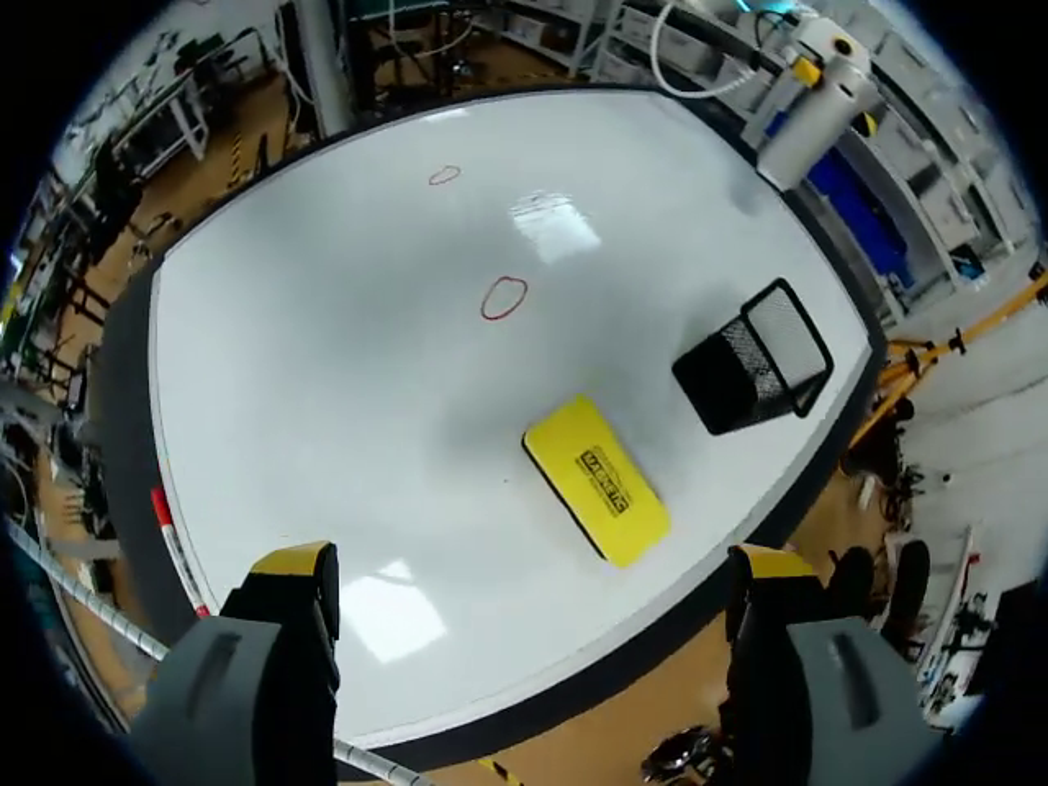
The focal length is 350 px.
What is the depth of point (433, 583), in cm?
20.1
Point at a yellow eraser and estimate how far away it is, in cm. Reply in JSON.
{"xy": [573, 446], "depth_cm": 21.3}
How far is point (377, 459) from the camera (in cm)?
21.6
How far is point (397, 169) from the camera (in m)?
0.282
